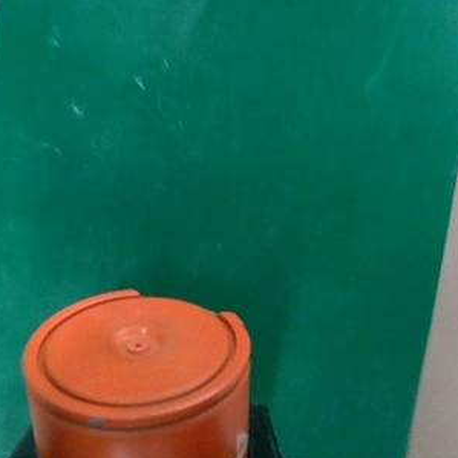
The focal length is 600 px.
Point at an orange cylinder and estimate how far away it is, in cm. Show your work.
Location: (137, 379)
Edge pixels: (34, 431), (247, 431)
Size in pixels = 247 - 34 = 213 px
Real size ≈ 4.2 cm
Distance from the camera = focal length · real size / size in pixels = 600 · 4.2 / 213 = 11.8 cm
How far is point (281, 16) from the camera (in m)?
0.178
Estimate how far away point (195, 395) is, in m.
0.105
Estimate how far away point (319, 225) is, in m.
0.183
